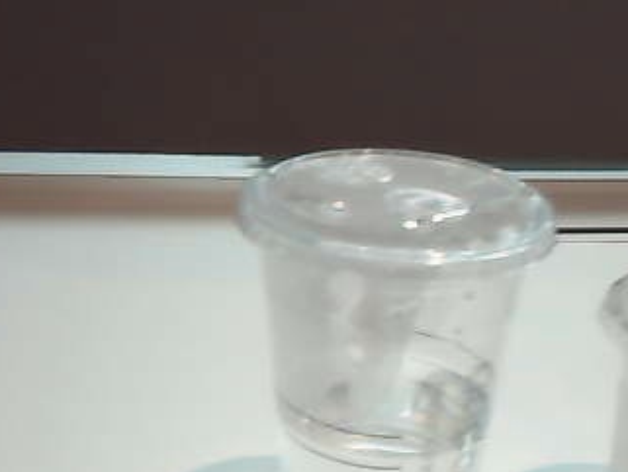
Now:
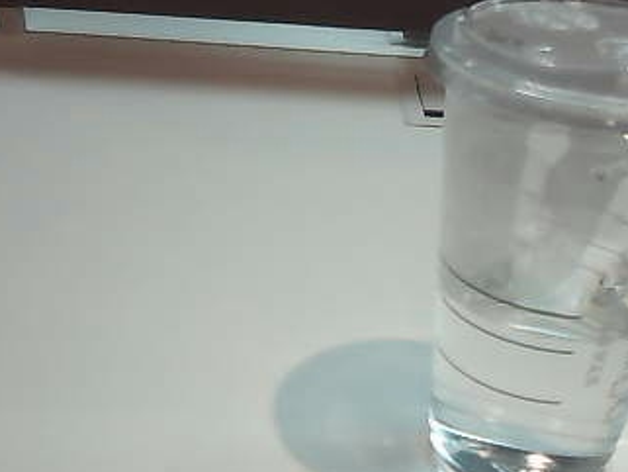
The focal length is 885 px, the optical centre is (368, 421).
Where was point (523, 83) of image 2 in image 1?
[317, 240]
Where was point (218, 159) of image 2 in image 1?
[78, 291]
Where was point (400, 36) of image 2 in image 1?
[254, 160]
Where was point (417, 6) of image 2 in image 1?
[267, 137]
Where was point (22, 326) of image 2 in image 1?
out of view
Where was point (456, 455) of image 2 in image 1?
out of view
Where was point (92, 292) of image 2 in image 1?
out of view
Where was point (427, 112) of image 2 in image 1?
hidden
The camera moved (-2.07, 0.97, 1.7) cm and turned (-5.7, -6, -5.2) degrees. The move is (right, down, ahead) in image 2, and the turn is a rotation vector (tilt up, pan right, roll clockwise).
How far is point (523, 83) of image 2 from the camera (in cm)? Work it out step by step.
Same point in image 1: (317, 240)
Lens distortion: small
With the camera's turn undone = (317, 240) rotated by (5.7, 6, 5.2) degrees = (431, 146)
Shift in x = 431 - 523 = -92 px
Pixels from centre = 431 - 368 = 63 px
Depth = (focal length * move right - pixels from centre * move ahead) / shift = (885 * (-2.07) - 63 * 1.7) / (-92) = (-1831.95 - 107.1) / (-92) = -1939.05 / (-92) = 21.1 cm
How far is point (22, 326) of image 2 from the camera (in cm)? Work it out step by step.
Same point in image 1: out of view, so can't triangulate
Depth by eye ~ 38.3 cm
